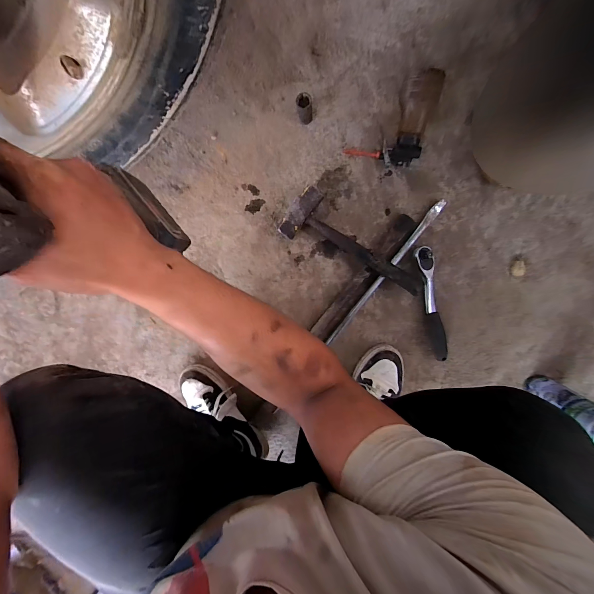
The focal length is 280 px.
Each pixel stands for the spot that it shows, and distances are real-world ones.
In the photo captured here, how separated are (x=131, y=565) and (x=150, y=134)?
555 millimetres

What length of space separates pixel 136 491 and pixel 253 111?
673 millimetres

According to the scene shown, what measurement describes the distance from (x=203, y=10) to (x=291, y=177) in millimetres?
301

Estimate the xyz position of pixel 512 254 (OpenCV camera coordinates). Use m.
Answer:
(0.466, -0.091, 0.606)

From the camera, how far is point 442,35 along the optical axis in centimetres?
54.3

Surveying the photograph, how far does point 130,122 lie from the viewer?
0.394 metres

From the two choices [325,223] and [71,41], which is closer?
[71,41]

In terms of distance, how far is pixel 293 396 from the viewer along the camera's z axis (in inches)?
11.72

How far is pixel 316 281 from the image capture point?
0.622 m

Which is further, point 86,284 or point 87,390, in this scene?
point 87,390

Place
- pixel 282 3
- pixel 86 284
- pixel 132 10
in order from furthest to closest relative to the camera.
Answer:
pixel 282 3 > pixel 132 10 > pixel 86 284

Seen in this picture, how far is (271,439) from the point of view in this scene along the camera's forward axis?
672 millimetres

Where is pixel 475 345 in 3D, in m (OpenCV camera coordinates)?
(0.396, 0.108, 0.623)

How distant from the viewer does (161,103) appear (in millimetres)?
397

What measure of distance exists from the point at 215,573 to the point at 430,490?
0.186 meters

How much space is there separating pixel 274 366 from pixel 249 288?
0.389 meters

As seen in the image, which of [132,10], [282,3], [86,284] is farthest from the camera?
[282,3]

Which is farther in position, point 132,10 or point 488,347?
point 488,347

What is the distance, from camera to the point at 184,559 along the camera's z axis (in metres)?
0.246

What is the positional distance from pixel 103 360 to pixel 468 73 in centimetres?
101.2

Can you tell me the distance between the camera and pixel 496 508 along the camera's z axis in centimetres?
16.6

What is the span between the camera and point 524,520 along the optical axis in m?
0.159

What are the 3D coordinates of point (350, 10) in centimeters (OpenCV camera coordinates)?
(10.5, -56.8, 55.5)
